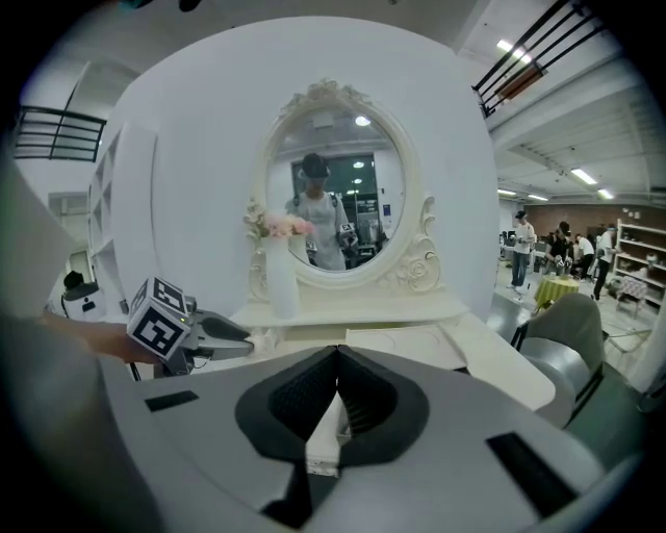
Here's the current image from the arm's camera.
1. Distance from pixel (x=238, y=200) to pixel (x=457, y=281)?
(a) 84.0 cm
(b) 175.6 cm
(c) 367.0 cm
a
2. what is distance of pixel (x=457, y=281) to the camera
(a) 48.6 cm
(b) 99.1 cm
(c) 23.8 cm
a
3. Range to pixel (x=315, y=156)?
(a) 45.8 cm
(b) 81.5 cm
a
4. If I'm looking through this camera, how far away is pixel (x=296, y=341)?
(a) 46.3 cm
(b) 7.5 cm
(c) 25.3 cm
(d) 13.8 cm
a
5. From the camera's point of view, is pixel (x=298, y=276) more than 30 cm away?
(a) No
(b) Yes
b
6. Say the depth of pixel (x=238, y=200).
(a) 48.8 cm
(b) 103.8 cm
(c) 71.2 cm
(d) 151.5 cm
a
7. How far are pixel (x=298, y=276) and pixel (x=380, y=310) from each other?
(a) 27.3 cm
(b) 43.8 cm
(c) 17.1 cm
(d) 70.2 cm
a
